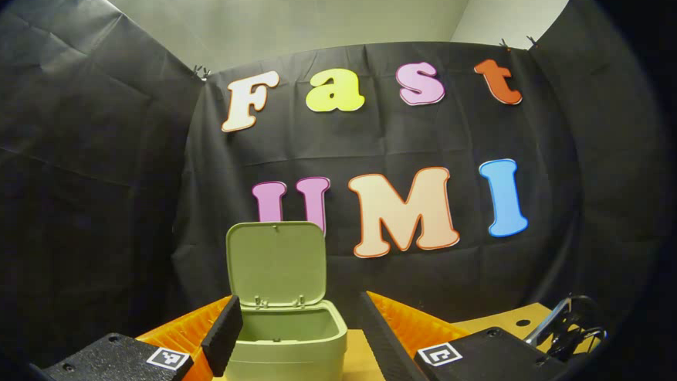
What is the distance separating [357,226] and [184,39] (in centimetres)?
212.0

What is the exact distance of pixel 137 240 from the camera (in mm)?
608

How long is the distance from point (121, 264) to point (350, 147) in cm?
89.2

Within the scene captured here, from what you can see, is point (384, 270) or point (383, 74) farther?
point (383, 74)

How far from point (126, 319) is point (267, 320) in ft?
1.83

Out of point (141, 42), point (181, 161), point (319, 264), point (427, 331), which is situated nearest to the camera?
point (427, 331)

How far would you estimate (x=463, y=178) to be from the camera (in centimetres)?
75.0

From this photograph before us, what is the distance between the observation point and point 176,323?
3.33 inches

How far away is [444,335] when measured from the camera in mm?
86

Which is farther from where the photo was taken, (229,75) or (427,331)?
(229,75)

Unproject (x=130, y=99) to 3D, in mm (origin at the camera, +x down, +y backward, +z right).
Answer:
(-351, -548, -681)

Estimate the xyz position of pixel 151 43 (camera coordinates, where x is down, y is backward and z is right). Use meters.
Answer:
(-0.658, -0.580, -0.692)

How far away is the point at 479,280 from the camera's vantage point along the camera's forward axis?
0.68 metres

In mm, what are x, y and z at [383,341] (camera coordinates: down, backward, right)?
(80, -95, 24)

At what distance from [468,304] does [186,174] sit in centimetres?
123.5

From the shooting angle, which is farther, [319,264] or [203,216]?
[203,216]

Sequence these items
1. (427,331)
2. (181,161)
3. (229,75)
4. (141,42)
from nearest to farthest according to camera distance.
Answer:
(427,331) → (141,42) → (181,161) → (229,75)

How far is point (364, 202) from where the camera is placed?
0.78m

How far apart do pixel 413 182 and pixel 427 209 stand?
108 millimetres

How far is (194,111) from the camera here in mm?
961

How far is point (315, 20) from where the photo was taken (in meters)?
1.47

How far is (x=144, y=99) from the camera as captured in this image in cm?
62.2

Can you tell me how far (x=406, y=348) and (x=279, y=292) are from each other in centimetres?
41.8
